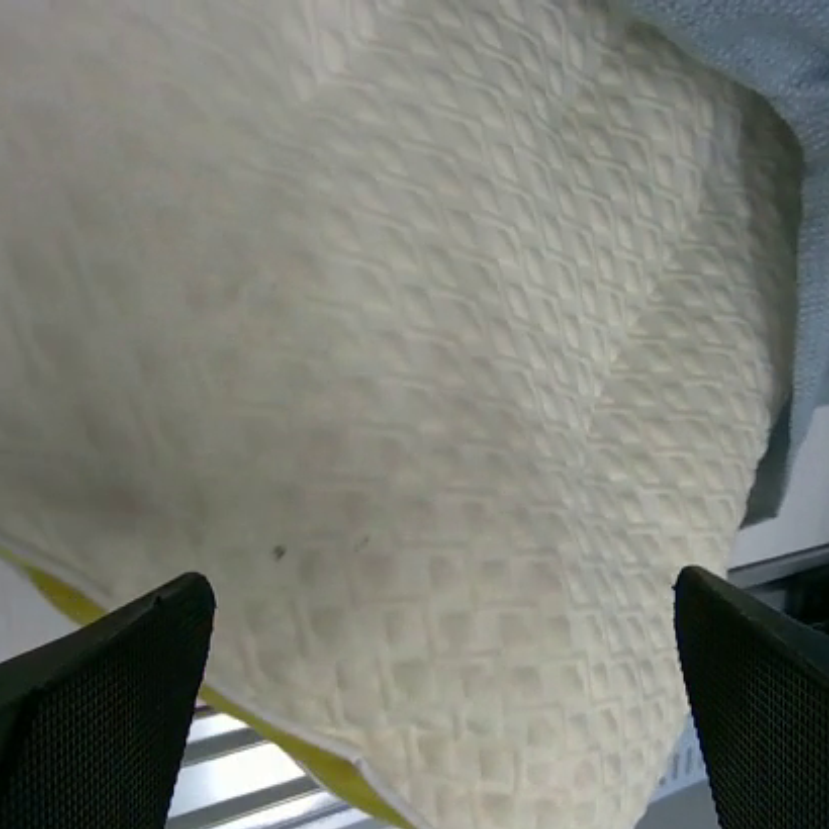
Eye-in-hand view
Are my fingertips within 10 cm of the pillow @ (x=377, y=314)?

yes

